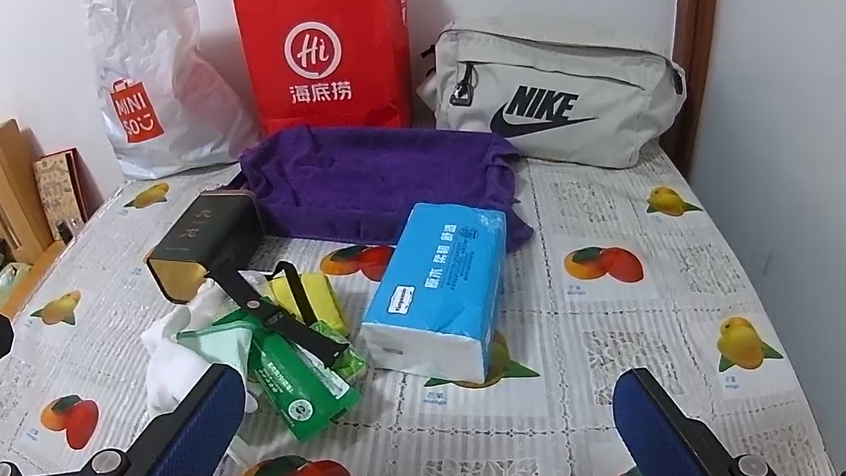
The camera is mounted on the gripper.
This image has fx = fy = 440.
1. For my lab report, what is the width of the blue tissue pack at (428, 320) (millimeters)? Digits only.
90
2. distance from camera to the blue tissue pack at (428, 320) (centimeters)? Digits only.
30.6
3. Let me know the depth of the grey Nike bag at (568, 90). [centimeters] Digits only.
54.2
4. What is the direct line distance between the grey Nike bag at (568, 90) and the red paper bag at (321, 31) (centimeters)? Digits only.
34.5
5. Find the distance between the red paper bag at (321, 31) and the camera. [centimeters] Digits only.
54.5
